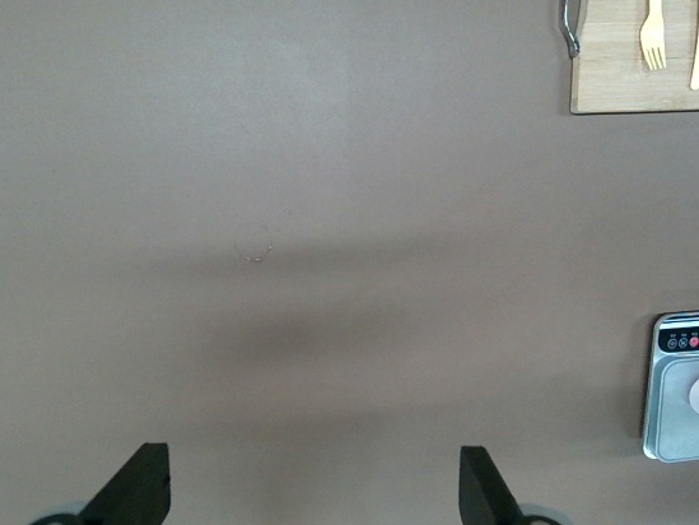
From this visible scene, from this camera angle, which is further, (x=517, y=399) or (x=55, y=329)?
(x=517, y=399)

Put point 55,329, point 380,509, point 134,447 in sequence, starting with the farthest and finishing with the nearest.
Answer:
point 380,509
point 134,447
point 55,329

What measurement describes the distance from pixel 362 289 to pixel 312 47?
27.1 cm

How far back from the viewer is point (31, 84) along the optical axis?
0.51m

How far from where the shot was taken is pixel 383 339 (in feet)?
1.96

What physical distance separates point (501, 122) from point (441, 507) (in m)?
0.50

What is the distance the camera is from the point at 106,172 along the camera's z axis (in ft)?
1.74

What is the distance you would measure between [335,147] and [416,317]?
222 mm

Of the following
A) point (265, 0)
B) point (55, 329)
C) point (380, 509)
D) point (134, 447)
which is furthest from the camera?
point (380, 509)

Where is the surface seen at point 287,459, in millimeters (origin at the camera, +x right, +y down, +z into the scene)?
(-79, 250, 621)

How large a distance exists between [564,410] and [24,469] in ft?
2.24

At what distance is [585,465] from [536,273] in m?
0.29

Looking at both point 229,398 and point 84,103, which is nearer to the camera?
point 84,103

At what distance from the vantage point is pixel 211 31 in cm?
51.0

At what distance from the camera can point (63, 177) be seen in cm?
52.7

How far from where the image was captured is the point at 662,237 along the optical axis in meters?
0.60

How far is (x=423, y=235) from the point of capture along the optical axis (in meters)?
0.57

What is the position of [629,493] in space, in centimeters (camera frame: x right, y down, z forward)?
(39.2, 32.3, 68.0)

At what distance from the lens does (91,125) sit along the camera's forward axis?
1.701ft

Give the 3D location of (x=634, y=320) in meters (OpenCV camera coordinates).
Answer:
(0.363, 0.074, 0.623)

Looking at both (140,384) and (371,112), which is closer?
(371,112)

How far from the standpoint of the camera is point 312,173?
1.804 feet

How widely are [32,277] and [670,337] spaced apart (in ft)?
2.50
